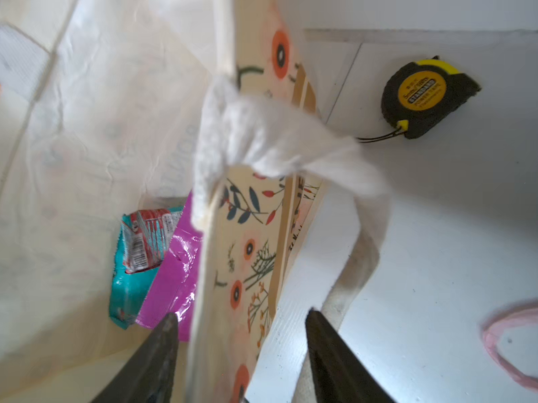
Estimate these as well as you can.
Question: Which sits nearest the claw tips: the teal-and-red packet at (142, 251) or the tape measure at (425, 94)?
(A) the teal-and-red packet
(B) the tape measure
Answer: (A)

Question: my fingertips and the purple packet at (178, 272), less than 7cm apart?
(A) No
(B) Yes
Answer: (A)

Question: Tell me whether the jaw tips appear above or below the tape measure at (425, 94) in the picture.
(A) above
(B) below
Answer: (B)

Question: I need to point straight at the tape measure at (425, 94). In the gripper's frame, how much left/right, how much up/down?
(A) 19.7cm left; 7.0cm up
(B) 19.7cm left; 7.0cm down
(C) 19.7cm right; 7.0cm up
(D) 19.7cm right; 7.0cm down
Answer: (C)

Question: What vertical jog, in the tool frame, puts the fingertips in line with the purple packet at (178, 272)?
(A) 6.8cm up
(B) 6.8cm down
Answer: (B)

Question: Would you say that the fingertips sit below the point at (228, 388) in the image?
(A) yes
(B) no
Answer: (B)

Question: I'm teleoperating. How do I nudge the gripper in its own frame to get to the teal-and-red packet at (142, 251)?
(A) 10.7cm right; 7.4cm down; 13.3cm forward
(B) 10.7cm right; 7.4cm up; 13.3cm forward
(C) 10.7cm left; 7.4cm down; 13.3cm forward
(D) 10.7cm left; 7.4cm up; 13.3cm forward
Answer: (C)

